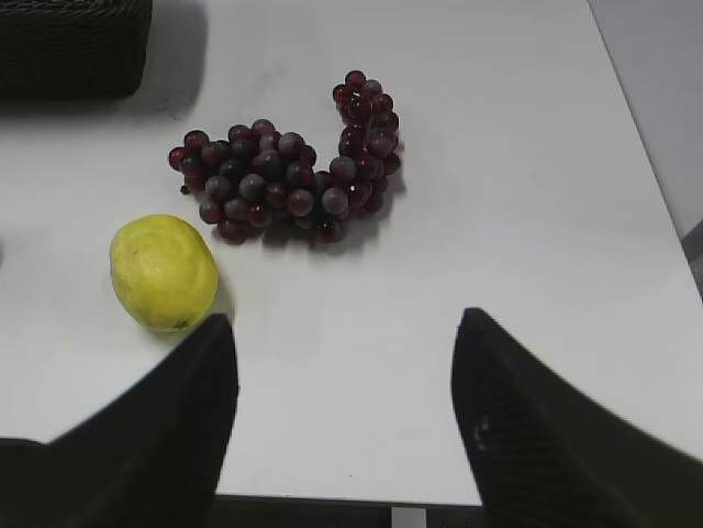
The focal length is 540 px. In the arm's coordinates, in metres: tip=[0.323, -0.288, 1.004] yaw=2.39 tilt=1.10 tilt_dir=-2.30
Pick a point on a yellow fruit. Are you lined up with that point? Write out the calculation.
Yellow fruit: pixel (163, 272)
Where the gripper would land, going straight down: below the image
Gap right in the image ≈ -0.110 m
Gap up in the image ≈ 0.131 m
Image right, in the arm's axes = (cos(yaw), sin(yaw)) = (cos(2.39), sin(2.39)) = (-0.731, 0.683)
Image up, in the arm's axes = (-sin(yaw), cos(yaw)) = (-0.683, -0.731)
Move = gap right * image right + gap up * image up = -0.110 * (-0.731, 0.683) + 0.131 * (-0.683, -0.731) = (-0.009, -0.171) m
Target = tip + move = (0.323, -0.288) + (-0.009, -0.171) = (0.314, -0.459) m
Distance to move = sqrt((-0.009)^2 + (-0.171)^2) = 0.171 m
Lined up (within 0.02 m)? 0.171 >= 0.02, so no
